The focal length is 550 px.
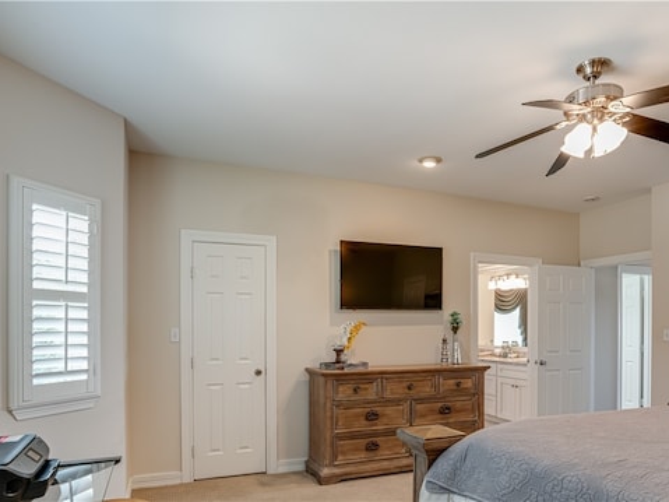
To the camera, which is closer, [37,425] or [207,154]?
[37,425]

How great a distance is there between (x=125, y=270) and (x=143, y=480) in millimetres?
1657

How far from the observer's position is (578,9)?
2027 millimetres

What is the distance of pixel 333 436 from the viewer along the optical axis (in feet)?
14.1

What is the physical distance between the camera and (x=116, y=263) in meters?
3.36

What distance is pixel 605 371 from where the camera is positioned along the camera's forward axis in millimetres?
5962

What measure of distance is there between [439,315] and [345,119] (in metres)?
2.56

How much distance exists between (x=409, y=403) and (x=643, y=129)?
285 centimetres

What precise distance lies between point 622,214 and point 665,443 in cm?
421

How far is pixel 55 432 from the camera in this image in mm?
2912

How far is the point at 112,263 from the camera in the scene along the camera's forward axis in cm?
334

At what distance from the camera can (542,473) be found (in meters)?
1.68

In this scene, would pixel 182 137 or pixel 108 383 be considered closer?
pixel 108 383

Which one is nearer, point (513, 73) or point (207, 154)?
point (513, 73)

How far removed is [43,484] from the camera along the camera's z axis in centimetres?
174

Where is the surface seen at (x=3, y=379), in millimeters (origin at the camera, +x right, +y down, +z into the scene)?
(-1494, 583, 2634)

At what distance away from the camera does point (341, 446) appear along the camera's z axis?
169 inches

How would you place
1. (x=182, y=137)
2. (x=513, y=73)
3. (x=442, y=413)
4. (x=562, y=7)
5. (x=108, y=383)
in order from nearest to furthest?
(x=562, y=7) → (x=513, y=73) → (x=108, y=383) → (x=182, y=137) → (x=442, y=413)

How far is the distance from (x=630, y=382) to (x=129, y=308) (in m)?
5.60

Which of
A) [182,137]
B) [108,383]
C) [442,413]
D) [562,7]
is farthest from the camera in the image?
[442,413]

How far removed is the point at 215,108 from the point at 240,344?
6.66 feet

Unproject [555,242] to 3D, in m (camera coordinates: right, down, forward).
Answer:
(2.45, -0.09, 5.93)

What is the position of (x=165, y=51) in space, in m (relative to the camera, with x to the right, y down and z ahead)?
(-0.76, -0.91, 2.58)
